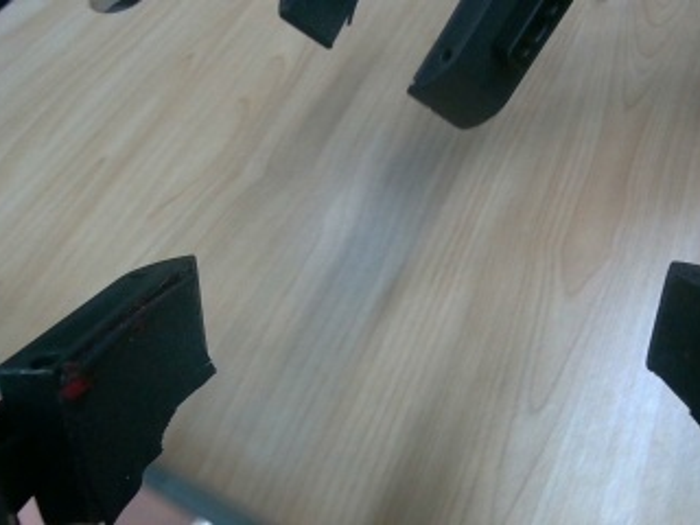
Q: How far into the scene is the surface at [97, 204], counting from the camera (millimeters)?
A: From the lens, the surface at [97, 204] is about 287 mm away.
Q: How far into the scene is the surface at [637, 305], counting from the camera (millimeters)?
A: From the lens, the surface at [637, 305] is about 208 mm away.
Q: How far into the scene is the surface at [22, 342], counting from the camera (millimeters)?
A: From the lens, the surface at [22, 342] is about 250 mm away.
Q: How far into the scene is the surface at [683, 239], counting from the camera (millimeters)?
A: From the lens, the surface at [683, 239] is about 220 mm away.
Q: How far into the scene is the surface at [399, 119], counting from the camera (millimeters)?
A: From the lens, the surface at [399, 119] is about 283 mm away.
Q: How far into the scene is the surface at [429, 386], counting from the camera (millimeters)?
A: From the lens, the surface at [429, 386] is about 207 mm away.
